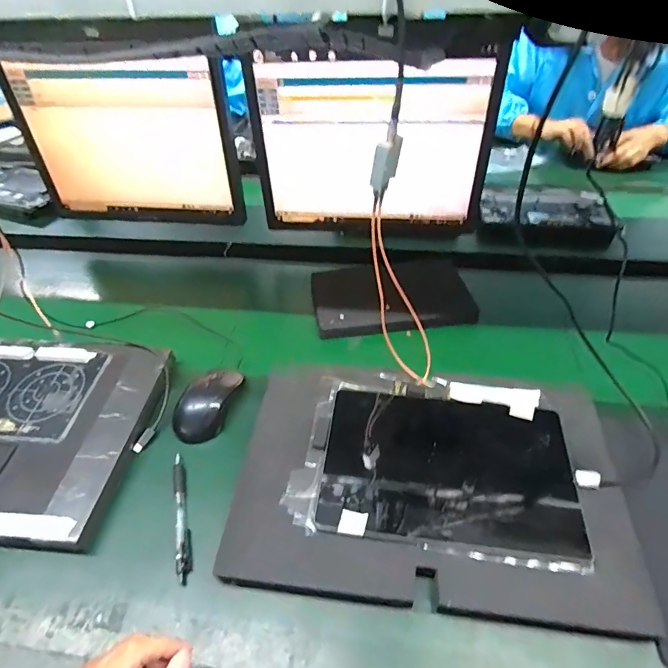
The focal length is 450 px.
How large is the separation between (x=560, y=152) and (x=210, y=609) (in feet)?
4.279

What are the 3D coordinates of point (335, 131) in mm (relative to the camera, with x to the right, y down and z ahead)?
(3, -327, 718)

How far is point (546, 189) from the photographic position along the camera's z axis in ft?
3.110

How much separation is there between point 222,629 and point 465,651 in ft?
0.695

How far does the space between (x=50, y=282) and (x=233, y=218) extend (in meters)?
0.372

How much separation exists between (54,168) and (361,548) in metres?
0.809

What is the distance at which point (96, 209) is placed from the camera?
837mm

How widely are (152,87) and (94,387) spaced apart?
1.890 feet

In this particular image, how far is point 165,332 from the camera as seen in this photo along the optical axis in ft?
2.260

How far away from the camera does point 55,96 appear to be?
2.380 ft

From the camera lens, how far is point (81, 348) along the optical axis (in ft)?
1.966

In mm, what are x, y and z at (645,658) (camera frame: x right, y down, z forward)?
(259, 270, 370)

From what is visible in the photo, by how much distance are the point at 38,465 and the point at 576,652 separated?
552 millimetres

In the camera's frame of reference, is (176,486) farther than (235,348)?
No

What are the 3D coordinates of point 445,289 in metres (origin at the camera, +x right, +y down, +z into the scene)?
(0.196, -0.078, 0.784)

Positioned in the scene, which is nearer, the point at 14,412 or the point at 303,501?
the point at 303,501

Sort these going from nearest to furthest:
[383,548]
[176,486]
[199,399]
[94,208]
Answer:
[383,548], [176,486], [199,399], [94,208]

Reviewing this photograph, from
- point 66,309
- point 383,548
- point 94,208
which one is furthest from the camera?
point 94,208

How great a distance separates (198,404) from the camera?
53.8 cm

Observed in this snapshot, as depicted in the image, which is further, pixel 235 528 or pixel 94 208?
pixel 94 208

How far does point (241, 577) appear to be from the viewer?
1.334 feet

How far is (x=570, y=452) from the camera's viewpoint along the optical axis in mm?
474

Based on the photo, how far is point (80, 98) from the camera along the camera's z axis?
751 millimetres
